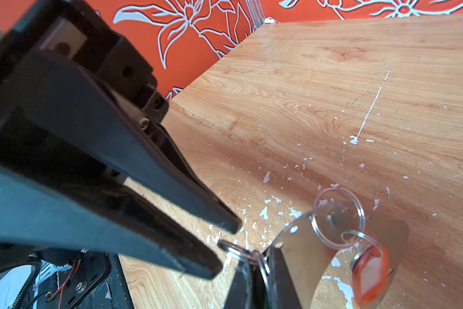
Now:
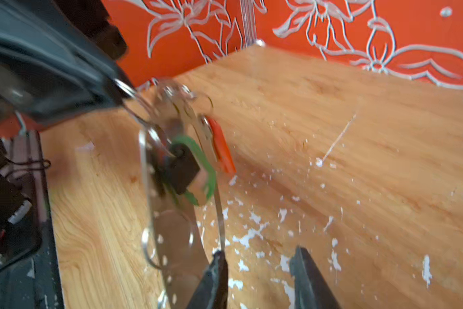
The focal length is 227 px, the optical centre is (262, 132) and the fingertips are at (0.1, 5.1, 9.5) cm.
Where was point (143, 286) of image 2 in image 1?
[202, 298]
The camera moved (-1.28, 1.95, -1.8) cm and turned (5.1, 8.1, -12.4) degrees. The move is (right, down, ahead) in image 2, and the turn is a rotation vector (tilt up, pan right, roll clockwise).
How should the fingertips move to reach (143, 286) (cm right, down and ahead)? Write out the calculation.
Match in image 1: (202, 298)
Lens distortion: small, but non-square pixels can throw off triangulation
Depth by eye ≈ 25.1 cm
Right of the camera ≈ -13.1 cm
Down from the camera ≈ 15.9 cm
Offset = (right, down, depth) - fingertips = (-13.1, 15.9, 25.1) - (0.1, 5.1, 9.5) = (-13.2, 10.8, 15.6) cm
Is that point where the fingertips would close? no
